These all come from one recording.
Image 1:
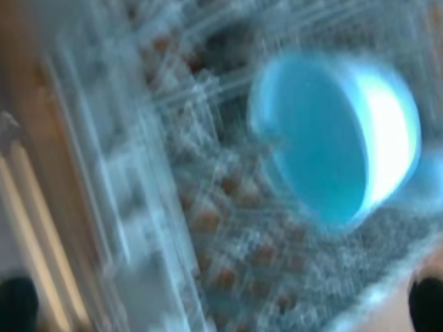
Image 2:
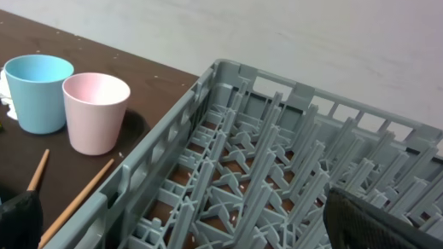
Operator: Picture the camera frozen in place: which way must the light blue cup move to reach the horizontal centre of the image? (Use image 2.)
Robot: right
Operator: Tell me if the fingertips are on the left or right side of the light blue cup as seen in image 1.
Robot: left
